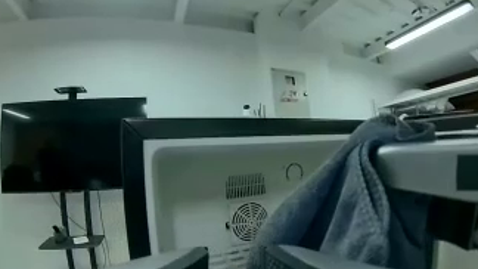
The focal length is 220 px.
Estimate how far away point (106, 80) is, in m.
1.992
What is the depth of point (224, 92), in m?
2.362
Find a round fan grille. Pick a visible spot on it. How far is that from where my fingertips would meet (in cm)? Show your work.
Where the fingertips would meet: pixel (249, 237), depth: about 11.0 cm
Round fan grille: pixel (250, 216), depth: about 44.0 cm
Ahead = object depth - fingertip depth = 44.0 - 11.0 = 33.0 cm
Right of the fingertips: about 2.4 cm
Down from the fingertips: about 11.3 cm
Straight-line distance = sqrt(ahead^2 + right^2 + down^2) = sqrt(33.0^2 + 2.4^2 + 11.3^2) = 35.0 cm
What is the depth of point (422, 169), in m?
0.103
